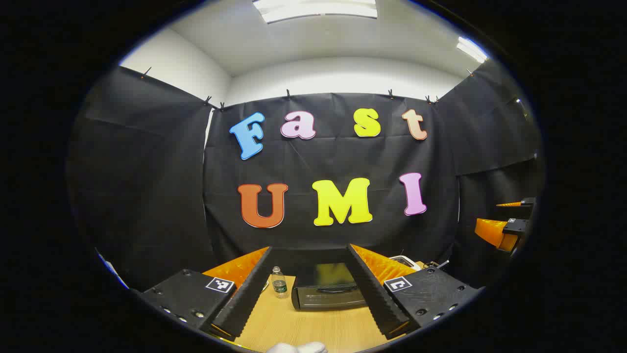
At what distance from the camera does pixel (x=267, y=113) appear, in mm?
Approximately 968mm.

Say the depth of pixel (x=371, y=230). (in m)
Approximately 0.795m.

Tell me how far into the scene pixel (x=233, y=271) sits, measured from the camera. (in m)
Approximately 0.083m.

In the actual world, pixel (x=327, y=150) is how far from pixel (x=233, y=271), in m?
Approximately 0.902m.

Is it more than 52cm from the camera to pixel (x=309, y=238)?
Yes.

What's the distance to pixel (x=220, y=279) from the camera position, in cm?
Approximately 6.3cm.

